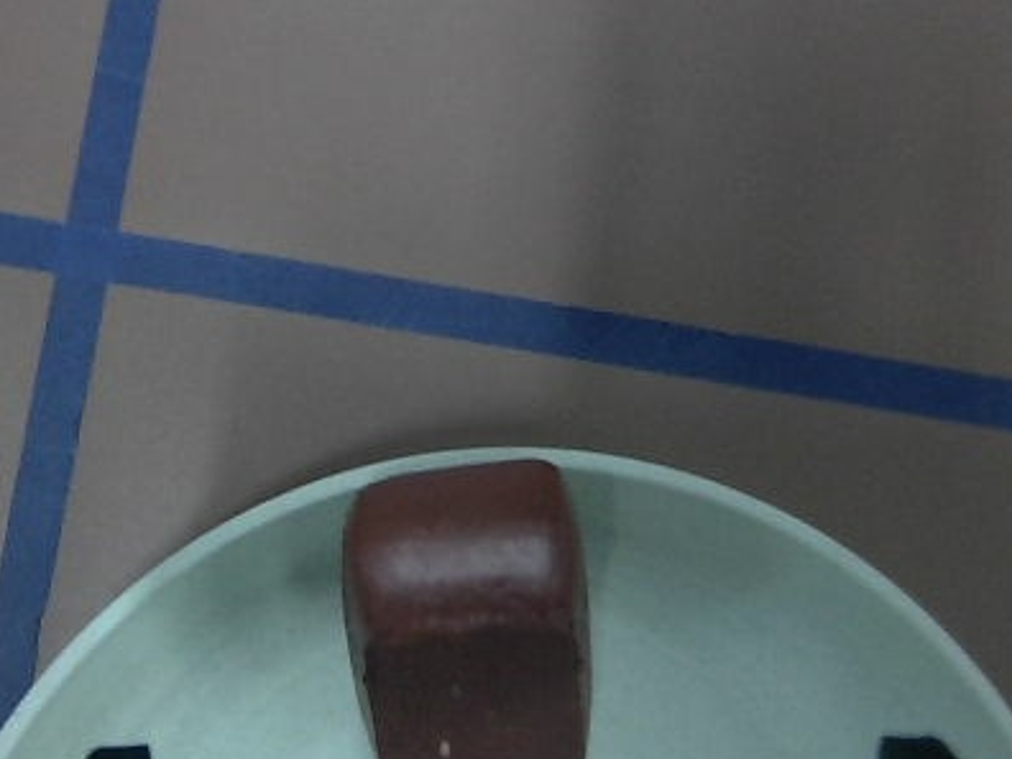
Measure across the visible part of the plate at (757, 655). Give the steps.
True size ≈ 15.9 cm
Opposite edges: (24, 702), (1000, 702)
Apparent size = 1000 - 24 = 976 px
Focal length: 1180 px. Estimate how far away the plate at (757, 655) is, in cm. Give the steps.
Distance = focal length * true size / apparent size = 1180 * 15.9 / 976 = 19.2 cm
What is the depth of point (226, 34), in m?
0.23
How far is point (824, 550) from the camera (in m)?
0.20
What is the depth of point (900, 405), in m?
0.23
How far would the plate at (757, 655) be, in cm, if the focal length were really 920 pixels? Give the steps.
Distance = focal length * true size / apparent size = 920 * 15.9 / 976 = 15.0 cm
